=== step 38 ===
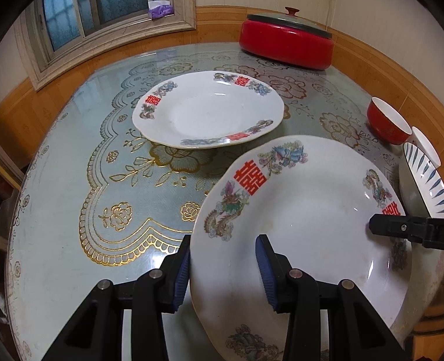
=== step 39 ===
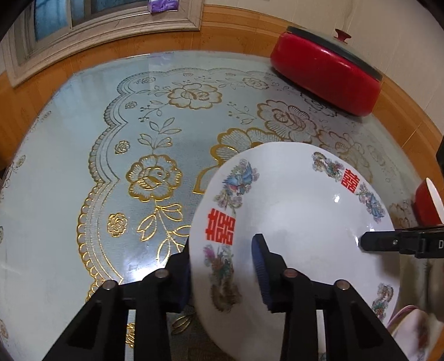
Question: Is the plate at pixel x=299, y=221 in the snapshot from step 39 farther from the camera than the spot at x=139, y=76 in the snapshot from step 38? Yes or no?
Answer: no

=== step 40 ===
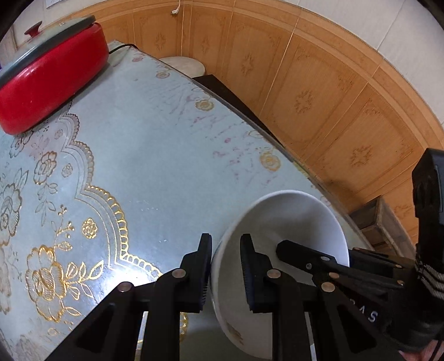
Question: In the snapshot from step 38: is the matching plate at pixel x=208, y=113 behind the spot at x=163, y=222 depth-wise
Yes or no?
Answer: yes

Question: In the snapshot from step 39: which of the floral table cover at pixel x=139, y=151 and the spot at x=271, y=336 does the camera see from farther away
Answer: floral table cover at pixel x=139, y=151

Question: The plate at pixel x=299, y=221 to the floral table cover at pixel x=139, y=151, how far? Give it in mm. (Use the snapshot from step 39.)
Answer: 173

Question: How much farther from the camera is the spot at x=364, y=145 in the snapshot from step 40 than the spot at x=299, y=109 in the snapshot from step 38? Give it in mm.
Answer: 367

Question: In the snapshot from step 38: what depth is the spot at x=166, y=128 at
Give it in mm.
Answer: 210

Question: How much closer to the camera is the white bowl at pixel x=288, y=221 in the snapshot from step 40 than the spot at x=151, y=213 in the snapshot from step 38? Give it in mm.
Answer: 30

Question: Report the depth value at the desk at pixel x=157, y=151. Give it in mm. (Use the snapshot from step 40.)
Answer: 200

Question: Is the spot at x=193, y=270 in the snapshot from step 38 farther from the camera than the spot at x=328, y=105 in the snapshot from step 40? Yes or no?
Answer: no

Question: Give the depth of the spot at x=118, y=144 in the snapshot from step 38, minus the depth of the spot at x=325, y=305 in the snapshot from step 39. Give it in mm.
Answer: 169

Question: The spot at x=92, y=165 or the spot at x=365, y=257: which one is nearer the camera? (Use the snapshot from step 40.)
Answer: spot at x=365, y=257

